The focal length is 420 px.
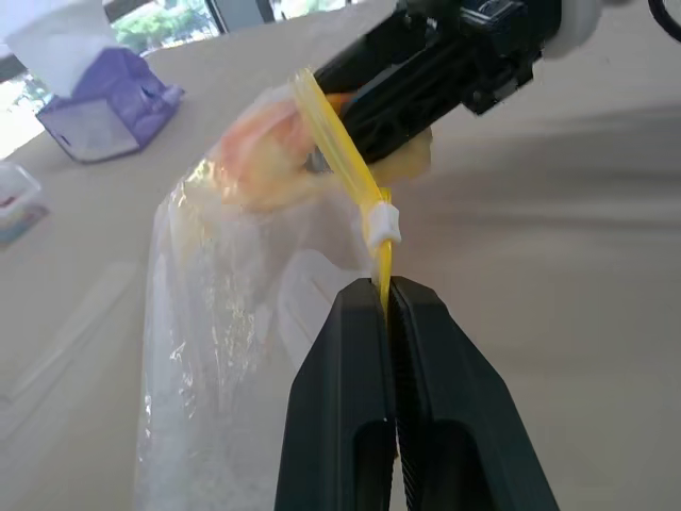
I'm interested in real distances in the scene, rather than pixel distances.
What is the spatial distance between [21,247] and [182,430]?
26.3 cm

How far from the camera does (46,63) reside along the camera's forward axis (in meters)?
0.36

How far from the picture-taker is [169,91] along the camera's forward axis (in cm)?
44.0

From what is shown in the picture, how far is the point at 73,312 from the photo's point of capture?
0.25 metres

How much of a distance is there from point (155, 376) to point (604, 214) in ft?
0.74

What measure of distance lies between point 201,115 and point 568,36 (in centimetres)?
36.3

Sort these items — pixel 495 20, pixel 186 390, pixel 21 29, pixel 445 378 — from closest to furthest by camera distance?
pixel 445 378 → pixel 495 20 → pixel 186 390 → pixel 21 29

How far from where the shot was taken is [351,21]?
502 mm

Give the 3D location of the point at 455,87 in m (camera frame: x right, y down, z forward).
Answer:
(0.041, -0.061, 0.150)

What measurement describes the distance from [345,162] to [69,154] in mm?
409

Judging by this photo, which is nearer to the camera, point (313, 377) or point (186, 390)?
point (313, 377)

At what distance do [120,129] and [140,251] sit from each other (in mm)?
171

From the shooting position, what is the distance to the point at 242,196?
19.5 centimetres

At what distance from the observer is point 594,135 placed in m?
0.24

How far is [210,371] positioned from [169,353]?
0.098 ft

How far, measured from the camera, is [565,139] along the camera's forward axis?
0.24 metres

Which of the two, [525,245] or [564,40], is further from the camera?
[525,245]

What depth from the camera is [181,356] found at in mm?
196

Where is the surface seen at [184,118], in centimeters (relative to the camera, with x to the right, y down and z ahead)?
(-16.2, -14.3, 42.9)

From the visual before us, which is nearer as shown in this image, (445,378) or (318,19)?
(445,378)

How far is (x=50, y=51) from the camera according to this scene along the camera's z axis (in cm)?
36.8

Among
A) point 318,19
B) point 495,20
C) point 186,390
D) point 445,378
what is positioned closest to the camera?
point 445,378

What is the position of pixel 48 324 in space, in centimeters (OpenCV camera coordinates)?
(-17.8, 4.0, 25.1)
